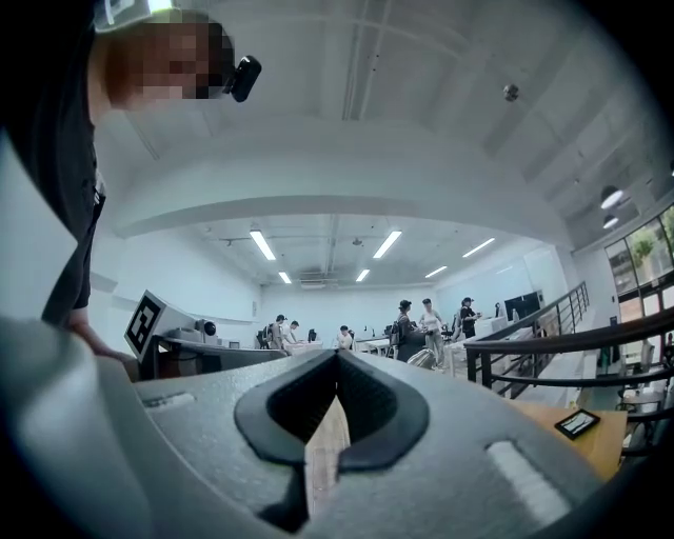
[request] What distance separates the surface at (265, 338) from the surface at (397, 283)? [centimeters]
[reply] 482.8 cm
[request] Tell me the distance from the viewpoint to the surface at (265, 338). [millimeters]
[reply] 3727 mm
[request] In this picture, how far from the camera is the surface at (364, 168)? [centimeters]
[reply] 123.2 cm
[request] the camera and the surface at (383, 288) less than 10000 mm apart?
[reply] Yes
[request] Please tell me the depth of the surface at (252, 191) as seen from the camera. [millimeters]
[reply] 1050 mm
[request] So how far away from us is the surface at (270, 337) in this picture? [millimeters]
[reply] 3692 mm
